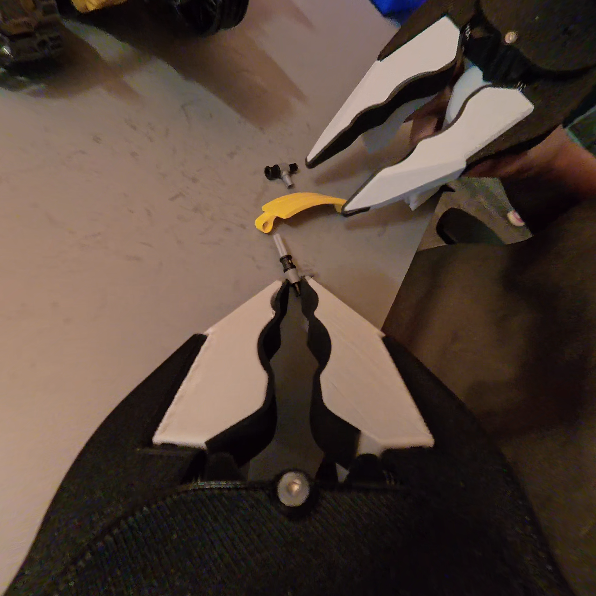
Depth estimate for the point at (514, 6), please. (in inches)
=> 5.8 in
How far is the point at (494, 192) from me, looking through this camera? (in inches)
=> 78.5 in
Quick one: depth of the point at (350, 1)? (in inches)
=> 12.6 in
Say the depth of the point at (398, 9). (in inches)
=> 13.8 in
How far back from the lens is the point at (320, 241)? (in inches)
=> 7.4 in
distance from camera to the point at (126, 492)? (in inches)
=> 2.1 in
